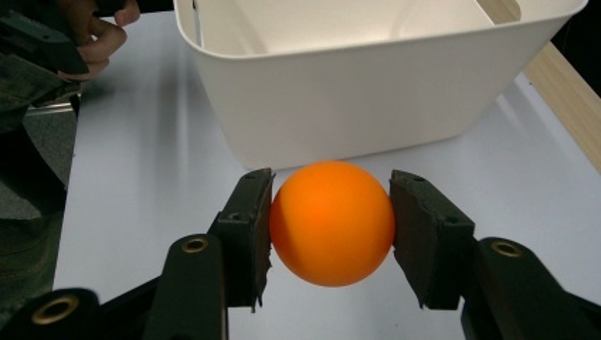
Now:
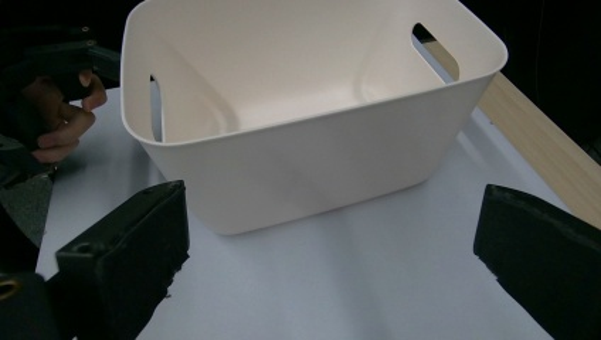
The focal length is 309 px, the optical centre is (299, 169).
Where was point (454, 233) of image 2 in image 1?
[481, 188]
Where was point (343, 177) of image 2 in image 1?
[383, 119]
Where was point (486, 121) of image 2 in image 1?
[526, 82]
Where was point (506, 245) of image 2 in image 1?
on the gripper
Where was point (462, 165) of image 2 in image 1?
[496, 123]
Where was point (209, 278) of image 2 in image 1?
hidden
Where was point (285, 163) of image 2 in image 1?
[333, 94]
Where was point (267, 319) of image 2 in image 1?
hidden
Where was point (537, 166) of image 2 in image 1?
[571, 133]
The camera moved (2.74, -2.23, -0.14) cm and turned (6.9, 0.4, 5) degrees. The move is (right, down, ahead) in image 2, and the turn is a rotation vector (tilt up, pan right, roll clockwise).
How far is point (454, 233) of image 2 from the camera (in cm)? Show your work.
In image 1: (481, 188)
Lens distortion: small
Without the rotation = (481, 188) rotated by (-6.9, -0.4, -5) degrees = (483, 210)
Parallax in x = 483 - 454 = 29 px
Pixels from centre = 483 - 299 = 184 px
Depth = (focal length * move right - pixels from centre * move ahead) / parallax = (309 * 2.74 - 184 * (-0.14)) / 29 = (846.66 - (-25.76)) / 29 = 872.42 / 29 = 30.1 cm
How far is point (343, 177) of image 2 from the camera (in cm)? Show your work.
In image 1: (383, 119)
Lens distortion: small
Without the rotation = (383, 119) rotated by (-6.9, -0.4, -5) degrees = (377, 150)
Parallax in x = 377 - 343 = 34 px
Pixels from centre = 377 - 299 = 78 px
Depth = (focal length * move right - pixels from centre * move ahead) / parallax = (309 * 2.74 - 78 * (-0.14)) / 34 = (846.66 - (-10.92)) / 34 = 857.58 / 34 = 25.2 cm
